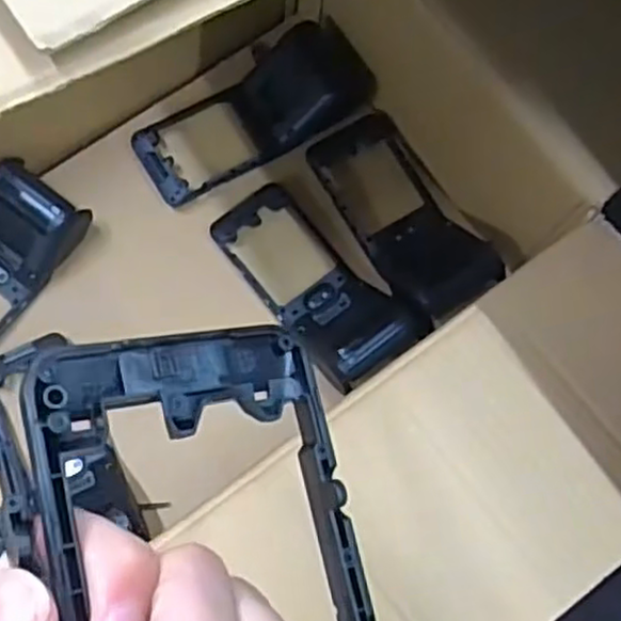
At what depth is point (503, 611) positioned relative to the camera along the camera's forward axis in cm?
40.4

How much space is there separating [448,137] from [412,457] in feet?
0.93

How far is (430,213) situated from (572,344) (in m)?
0.22

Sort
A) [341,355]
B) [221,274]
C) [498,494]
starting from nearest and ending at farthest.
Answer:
[498,494]
[341,355]
[221,274]

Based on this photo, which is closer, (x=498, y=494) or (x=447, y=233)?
(x=498, y=494)

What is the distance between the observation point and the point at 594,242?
0.47 m

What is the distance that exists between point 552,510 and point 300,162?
34.7cm

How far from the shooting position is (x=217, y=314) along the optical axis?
0.60 m

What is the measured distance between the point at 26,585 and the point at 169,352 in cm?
6.0

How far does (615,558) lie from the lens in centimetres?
41.4

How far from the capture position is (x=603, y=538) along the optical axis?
0.42m

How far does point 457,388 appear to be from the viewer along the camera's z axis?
1.434 ft

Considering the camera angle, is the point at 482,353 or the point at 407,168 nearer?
the point at 482,353

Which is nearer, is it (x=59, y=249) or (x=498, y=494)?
(x=498, y=494)

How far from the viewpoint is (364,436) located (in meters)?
0.43

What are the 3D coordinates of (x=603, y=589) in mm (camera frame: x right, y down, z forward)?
(159, 151, 412)

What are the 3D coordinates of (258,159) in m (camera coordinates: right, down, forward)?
(-0.043, -0.125, 0.637)

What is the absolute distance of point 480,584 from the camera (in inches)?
16.08

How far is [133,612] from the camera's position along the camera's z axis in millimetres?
149

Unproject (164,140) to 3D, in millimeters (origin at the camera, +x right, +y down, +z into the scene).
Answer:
(-122, -142, 638)

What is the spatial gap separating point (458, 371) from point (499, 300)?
5.4cm

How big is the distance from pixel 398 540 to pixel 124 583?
28.9 centimetres

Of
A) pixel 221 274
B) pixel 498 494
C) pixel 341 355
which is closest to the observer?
pixel 498 494
